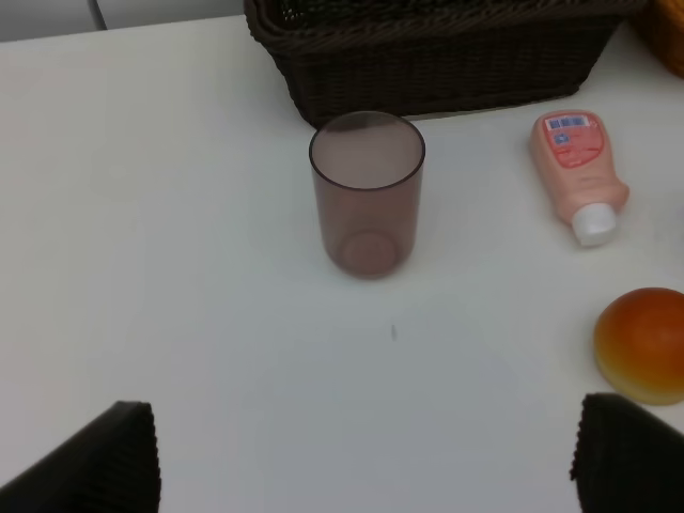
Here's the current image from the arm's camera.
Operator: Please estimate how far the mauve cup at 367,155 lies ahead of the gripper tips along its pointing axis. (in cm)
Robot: 30.1
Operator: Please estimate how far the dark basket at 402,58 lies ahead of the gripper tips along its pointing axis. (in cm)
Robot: 38.5
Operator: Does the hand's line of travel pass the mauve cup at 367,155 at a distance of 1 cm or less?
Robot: no
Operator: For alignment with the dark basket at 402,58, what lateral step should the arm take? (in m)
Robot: right: 0.038
